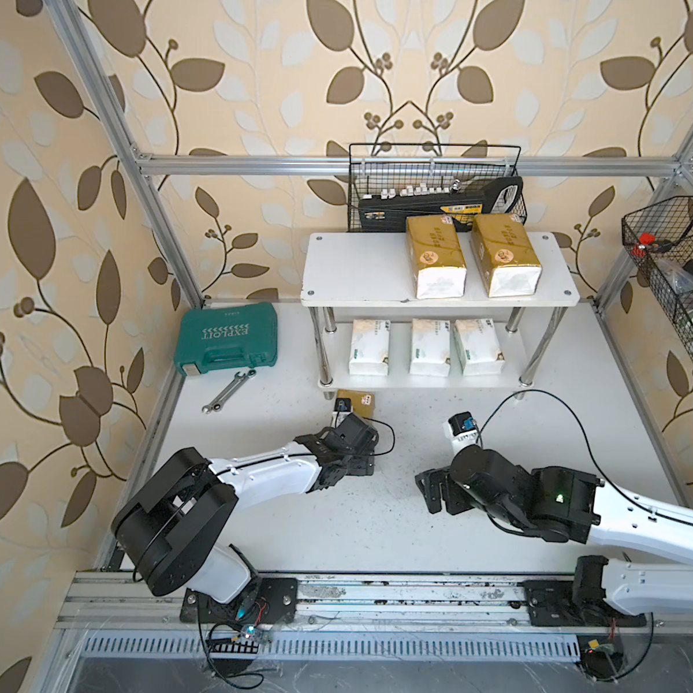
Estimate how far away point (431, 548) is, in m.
0.820
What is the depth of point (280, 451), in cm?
60.5
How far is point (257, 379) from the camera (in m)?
1.071
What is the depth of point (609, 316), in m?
1.258
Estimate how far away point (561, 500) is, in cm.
50.8
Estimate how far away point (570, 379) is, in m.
1.067
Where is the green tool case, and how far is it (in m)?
(243, 336), 1.088 m
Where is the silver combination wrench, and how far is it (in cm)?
(215, 406), 101.1 cm
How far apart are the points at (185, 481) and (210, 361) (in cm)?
62.2
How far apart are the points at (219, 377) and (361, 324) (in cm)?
38.8
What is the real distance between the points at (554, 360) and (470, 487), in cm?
65.7
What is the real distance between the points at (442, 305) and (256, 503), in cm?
44.1
